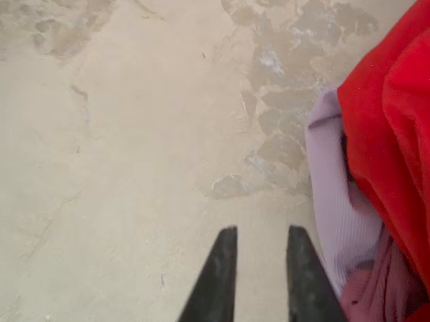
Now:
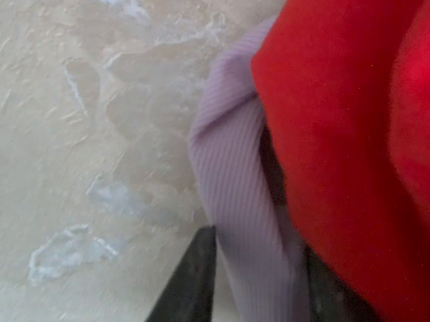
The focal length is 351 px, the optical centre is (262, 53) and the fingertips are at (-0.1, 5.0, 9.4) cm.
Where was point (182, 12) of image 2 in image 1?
[302, 74]
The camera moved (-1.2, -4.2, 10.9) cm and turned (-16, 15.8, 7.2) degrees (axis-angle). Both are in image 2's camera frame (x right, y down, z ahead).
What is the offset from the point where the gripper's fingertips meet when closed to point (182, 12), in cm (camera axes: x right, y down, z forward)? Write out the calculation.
In image 1: (302, 74)
Lens distortion: small, but non-square pixels can throw off triangulation
Depth ≈ 14.4 cm
Right of the camera = (x - centre x) · depth / focal length = (182 - 262) · 14.4 / 351 = -3.3 cm
Down from the camera = (y - centre y) · depth / focal length = (12 - 53) · 14.4 / 351 = -1.7 cm
Offset = (right, down, depth) - fingertips = (-3.3, -1.7, 14.4) - (-0.1, 5.0, 9.4) = (-3.2, -6.7, 5.0) cm
Would closing now pinch that exact spot? no
